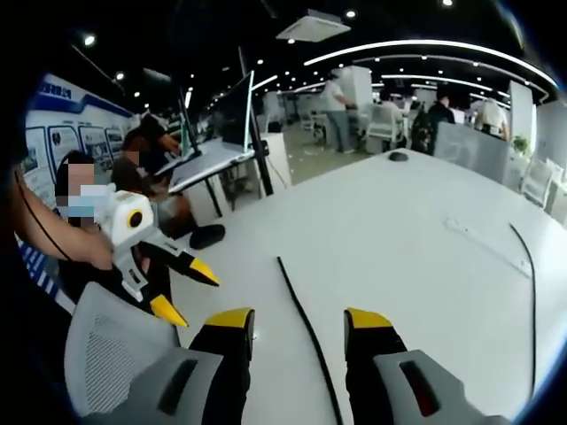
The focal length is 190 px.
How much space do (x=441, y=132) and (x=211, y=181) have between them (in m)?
1.82

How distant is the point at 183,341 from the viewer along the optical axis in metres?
0.21

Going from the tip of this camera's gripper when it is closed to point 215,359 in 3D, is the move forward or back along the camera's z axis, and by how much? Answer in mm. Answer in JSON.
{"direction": "back", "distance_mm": 73}

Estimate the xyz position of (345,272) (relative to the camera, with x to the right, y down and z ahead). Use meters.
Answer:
(0.091, 0.087, 0.298)

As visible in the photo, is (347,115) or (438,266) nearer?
(438,266)

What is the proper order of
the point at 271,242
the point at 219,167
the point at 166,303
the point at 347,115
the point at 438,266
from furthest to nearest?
the point at 347,115
the point at 219,167
the point at 271,242
the point at 438,266
the point at 166,303

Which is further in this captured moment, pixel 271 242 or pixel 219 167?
pixel 219 167

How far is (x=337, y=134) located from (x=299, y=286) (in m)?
3.58

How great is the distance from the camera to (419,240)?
1.046 feet

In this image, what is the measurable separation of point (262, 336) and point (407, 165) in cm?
80.6

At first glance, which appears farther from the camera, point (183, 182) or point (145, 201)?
point (183, 182)

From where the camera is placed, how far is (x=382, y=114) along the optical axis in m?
2.25

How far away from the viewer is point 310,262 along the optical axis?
1.084ft

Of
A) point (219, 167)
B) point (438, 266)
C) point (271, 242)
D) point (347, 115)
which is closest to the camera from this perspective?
point (438, 266)

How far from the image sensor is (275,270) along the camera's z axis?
0.33m

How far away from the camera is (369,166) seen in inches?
26.96

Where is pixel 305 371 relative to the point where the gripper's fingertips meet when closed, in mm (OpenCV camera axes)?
(12, 122, 48)

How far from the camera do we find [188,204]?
137.3 cm

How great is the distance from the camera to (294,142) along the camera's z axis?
4459 mm

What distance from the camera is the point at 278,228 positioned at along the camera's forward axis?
43.1 centimetres

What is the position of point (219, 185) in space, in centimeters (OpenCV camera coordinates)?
(-69.9, -33.7, 169.3)

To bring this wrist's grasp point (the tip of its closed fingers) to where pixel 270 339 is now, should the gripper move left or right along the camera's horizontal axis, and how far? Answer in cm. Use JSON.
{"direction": "left", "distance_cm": 3.3}

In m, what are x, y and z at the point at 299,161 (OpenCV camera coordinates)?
(0.146, -1.075, 3.307)

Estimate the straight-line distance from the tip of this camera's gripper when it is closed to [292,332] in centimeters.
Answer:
13.4

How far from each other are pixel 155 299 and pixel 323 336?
0.705 feet

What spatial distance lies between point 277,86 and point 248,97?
4985mm

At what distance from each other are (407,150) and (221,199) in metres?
1.62
